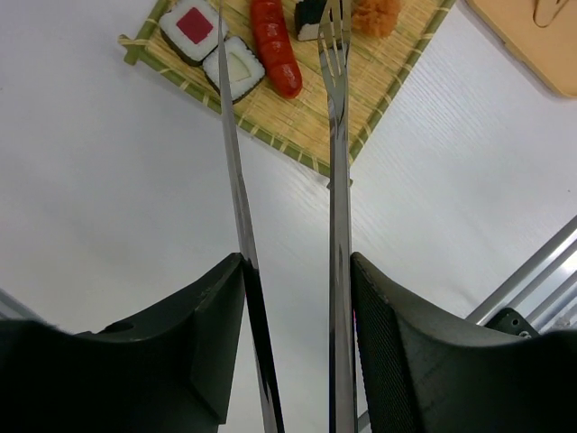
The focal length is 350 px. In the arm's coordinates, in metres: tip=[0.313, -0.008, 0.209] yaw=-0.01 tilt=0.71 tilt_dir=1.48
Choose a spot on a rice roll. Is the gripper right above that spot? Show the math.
Rice roll: pixel (245, 68)
Where the gripper would land: (283, 203)
Error right in the image: about -0.030 m
Error up in the image: about 0.117 m
Image right, in the arm's axes = (cos(yaw), sin(yaw)) = (cos(-0.01), sin(-0.01)) = (1.000, -0.010)
Image up, in the arm's axes = (-sin(yaw), cos(yaw)) = (0.010, 1.000)
Move = error right * image right + error up * image up = -0.030 * (1.000, -0.010) + 0.117 * (0.010, 1.000) = (-0.029, 0.117) m
New position = tip + move = (0.313, -0.008) + (-0.029, 0.117) = (0.284, 0.109) m
Distance to move = sqrt((-0.029)^2 + 0.117^2) = 0.121 m
Lined up (within 0.02 m)? 0.121 >= 0.02, so no
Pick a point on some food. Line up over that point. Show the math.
Food: pixel (267, 18)
Where the gripper would land: (283, 203)
Error right in the image: about -0.013 m
Error up in the image: about 0.154 m
Image right, in the arm's axes = (cos(yaw), sin(yaw)) = (cos(-0.01), sin(-0.01)) = (1.000, -0.010)
Image up, in the arm's axes = (-sin(yaw), cos(yaw)) = (0.010, 1.000)
Move = error right * image right + error up * image up = -0.013 * (1.000, -0.010) + 0.154 * (0.010, 1.000) = (-0.011, 0.154) m
New position = tip + move = (0.313, -0.008) + (-0.011, 0.154) = (0.302, 0.146) m
Distance to move = sqrt((-0.011)^2 + 0.154^2) = 0.154 m
Already lined up (within 0.02 m)? 0.154 >= 0.02, so no
